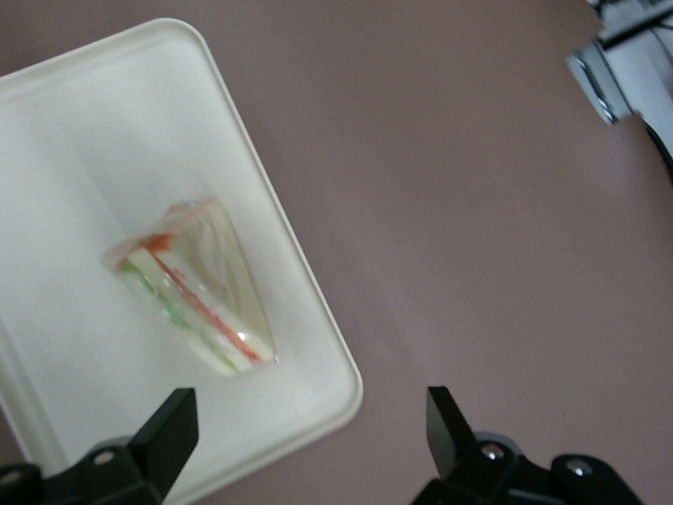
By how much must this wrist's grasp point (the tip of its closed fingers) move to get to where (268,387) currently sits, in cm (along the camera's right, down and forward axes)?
(-5.2, 6.2, 19.2)

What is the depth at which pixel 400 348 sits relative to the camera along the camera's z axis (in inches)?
14.30

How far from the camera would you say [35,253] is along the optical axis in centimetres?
33.5

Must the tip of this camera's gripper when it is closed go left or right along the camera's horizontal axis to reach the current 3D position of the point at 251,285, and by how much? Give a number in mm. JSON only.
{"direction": "left", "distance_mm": 66}

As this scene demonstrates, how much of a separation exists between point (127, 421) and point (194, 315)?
132mm

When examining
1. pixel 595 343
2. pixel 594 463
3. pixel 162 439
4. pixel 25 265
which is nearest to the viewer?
pixel 594 463

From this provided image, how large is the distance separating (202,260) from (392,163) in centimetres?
19.0

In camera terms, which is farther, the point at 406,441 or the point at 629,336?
the point at 629,336

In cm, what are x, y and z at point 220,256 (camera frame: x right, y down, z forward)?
(-9.0, 0.2, 30.3)

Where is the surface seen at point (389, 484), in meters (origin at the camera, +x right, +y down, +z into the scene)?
(0.043, 0.205, 0.357)

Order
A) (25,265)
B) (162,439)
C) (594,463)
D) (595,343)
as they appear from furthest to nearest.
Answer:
1. (595,343)
2. (25,265)
3. (162,439)
4. (594,463)

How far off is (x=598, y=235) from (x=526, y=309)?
10.4 cm

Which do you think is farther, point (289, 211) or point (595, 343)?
point (595, 343)

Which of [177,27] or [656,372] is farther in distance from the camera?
[656,372]

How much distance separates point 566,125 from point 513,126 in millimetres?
54

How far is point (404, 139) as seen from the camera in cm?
37.2

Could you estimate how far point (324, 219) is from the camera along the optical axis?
1.186 ft

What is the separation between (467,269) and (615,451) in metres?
0.224

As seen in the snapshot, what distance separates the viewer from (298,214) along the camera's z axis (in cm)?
36.0

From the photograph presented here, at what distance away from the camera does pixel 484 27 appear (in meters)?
0.386

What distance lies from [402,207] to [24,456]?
1.236ft

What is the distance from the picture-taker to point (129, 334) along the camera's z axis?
33.8 centimetres

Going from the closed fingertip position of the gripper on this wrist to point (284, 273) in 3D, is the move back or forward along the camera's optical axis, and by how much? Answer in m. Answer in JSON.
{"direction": "forward", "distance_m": 0.198}

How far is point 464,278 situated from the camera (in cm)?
37.2

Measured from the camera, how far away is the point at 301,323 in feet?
1.157

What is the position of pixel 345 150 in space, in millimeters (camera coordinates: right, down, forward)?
(4, -92, 366)

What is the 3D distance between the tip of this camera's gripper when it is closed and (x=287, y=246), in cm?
21.2
